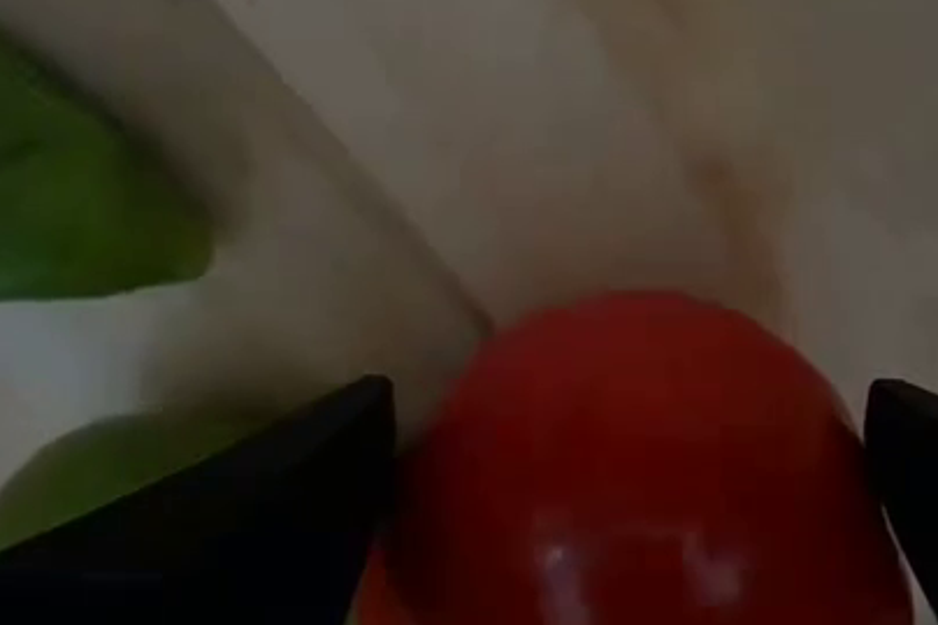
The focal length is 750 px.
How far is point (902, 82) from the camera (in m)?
0.126
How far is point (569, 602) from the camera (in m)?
0.091
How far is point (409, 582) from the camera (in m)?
0.100
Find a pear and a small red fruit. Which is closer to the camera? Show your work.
Pear: at (84, 491), depth ≈ 12.6 cm
Small red fruit: at (628, 491), depth ≈ 9.2 cm
Depths: 9.2 < 12.6
Closer: small red fruit
